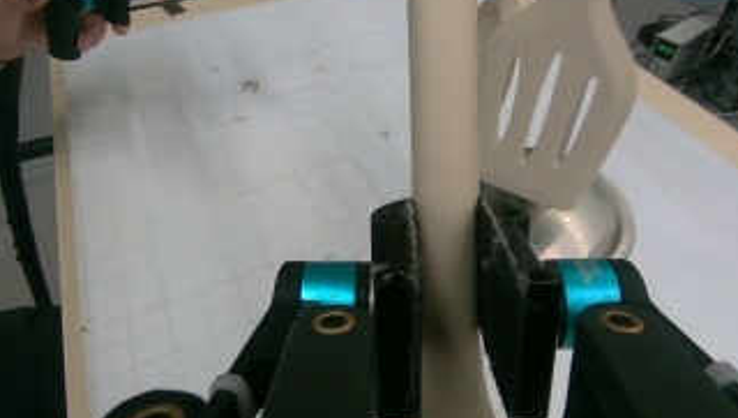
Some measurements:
**Question:** Where along the depth axis is the surface at x=457, y=398, counting from the camera?
**Answer:** Roughly 4.2 in

**Question:** Judge whether the skimmer at x=448, y=98 lies more than 3 in away from the camera.
**Answer:** Yes

**Question:** Distance of the surface at x=114, y=40 from the lens?
**Answer:** Roughly 23.0 in

**Question:** How far is the surface at x=457, y=398 to the skimmer at x=448, y=98?
**Answer:** Roughly 2.5 in

**Question:** Nearer to camera: the surface at x=492, y=271, or the surface at x=100, y=245?
**Answer:** The surface at x=492, y=271

